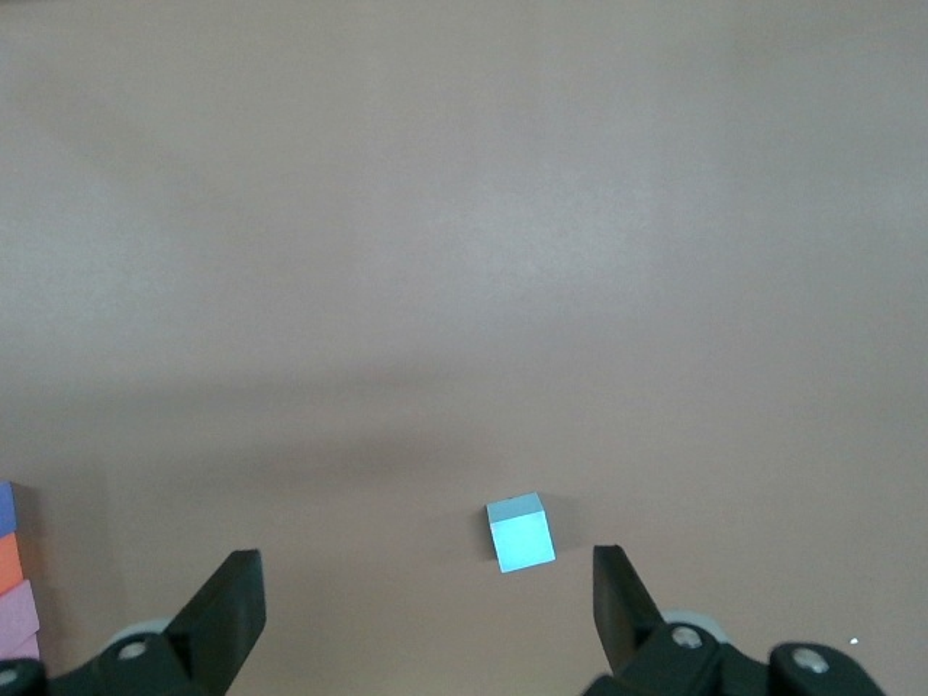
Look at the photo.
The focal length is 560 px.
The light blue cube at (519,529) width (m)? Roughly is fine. 0.06 m.
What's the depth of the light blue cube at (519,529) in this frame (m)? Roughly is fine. 0.62 m.
